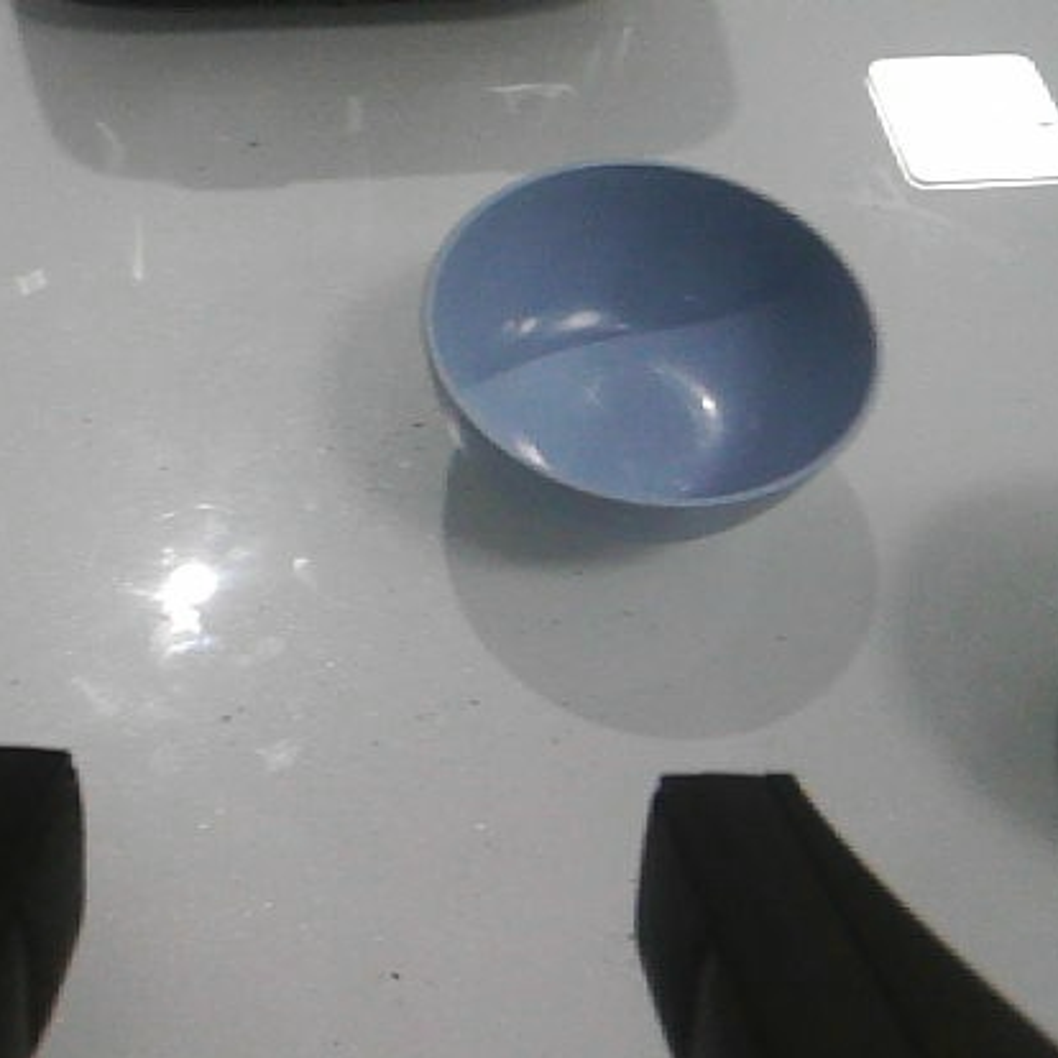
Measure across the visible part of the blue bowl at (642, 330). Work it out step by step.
Real size ≈ 13.1 cm
Edges: (429, 278), (867, 393)
Size in pixels = √((867 − 429)² + (393 − 278)²) = 453 px
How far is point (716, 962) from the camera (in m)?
0.09
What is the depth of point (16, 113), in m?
0.49
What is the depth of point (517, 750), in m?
0.36
